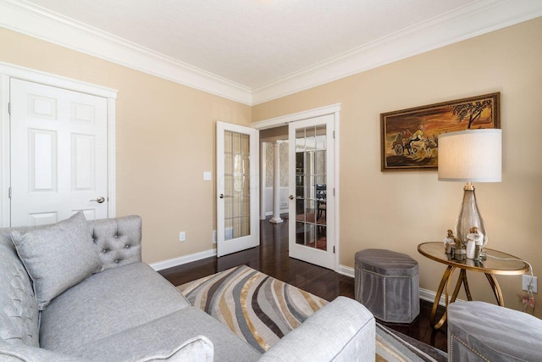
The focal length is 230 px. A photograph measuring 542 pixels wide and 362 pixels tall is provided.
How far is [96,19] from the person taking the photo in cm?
222

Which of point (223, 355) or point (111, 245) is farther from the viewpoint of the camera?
point (111, 245)

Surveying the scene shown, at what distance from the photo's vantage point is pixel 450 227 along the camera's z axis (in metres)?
2.12

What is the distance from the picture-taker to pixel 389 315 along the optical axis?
1.89m

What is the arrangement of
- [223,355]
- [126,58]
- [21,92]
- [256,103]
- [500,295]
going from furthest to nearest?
1. [256,103]
2. [126,58]
3. [21,92]
4. [500,295]
5. [223,355]

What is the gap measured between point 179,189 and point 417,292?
9.41 ft

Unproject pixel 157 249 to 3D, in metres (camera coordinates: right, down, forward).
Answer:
(-1.44, 0.87, 2.92)

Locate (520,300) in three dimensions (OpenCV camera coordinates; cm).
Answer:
(197, 94, 182)

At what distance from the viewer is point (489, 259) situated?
1615mm

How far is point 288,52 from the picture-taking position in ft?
9.12

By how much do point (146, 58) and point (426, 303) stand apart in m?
4.07

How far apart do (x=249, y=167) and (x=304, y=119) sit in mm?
1239

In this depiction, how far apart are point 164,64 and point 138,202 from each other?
5.84ft

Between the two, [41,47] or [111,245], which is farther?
[41,47]

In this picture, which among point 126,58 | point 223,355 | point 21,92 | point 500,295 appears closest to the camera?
point 223,355

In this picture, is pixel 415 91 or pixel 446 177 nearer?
pixel 446 177

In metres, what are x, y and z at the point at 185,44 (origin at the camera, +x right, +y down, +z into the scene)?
(-0.98, -1.56, 2.63)

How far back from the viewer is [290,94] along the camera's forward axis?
344 cm

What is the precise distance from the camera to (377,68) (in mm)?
2588

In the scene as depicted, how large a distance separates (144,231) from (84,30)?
222cm

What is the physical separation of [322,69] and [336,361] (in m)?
3.14

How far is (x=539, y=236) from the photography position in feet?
5.79

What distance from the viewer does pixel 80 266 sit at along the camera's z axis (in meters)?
1.45
